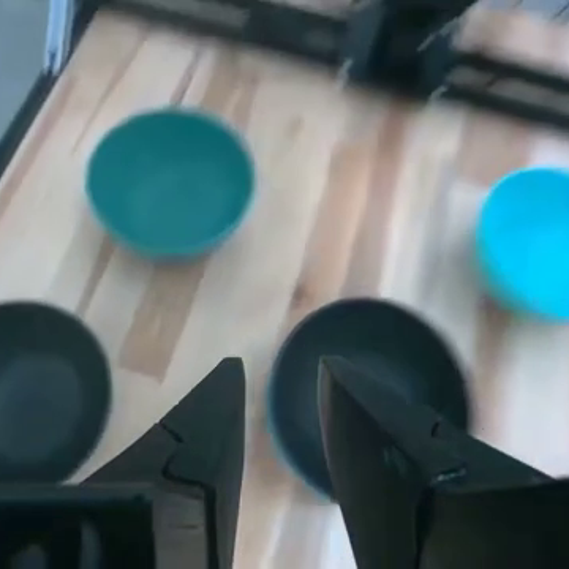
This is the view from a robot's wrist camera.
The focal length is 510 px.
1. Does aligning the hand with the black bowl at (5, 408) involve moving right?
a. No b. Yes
a
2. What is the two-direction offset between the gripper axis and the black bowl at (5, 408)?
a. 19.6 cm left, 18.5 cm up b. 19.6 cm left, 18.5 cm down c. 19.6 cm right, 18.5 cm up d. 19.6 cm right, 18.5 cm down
b
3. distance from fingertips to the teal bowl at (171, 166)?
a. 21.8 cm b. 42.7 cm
b
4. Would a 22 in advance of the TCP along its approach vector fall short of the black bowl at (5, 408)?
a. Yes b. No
b
